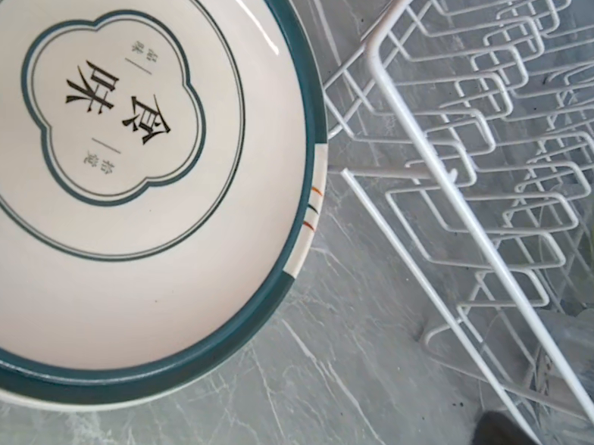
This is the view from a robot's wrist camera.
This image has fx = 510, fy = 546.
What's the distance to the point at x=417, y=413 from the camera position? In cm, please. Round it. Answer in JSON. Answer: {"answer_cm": 36}
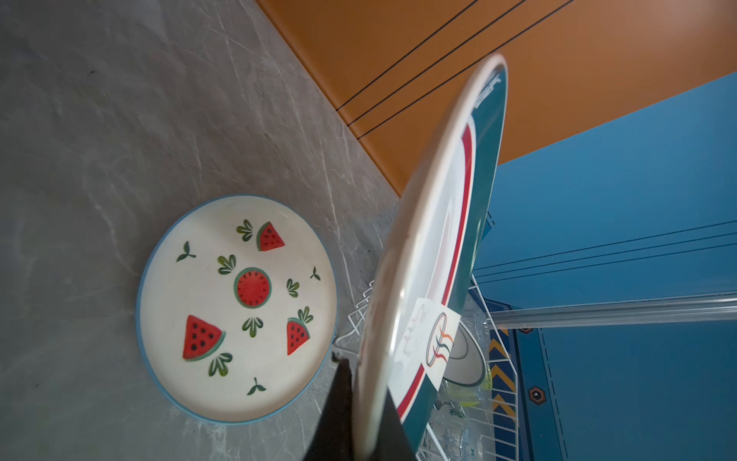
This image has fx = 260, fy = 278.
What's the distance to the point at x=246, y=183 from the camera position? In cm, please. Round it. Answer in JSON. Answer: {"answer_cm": 32}
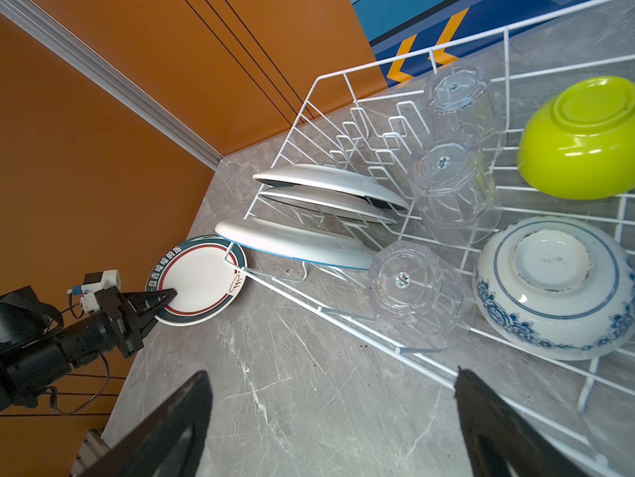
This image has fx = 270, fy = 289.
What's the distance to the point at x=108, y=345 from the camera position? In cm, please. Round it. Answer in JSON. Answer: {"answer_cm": 42}
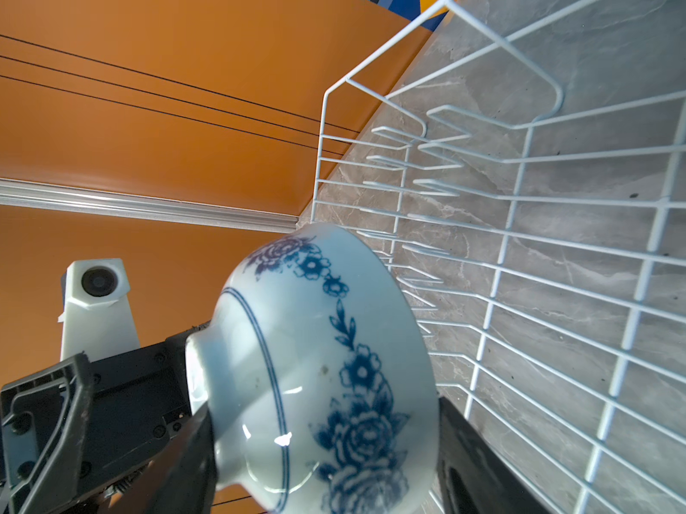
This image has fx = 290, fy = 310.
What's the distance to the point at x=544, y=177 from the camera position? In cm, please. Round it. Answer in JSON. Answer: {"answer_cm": 23}
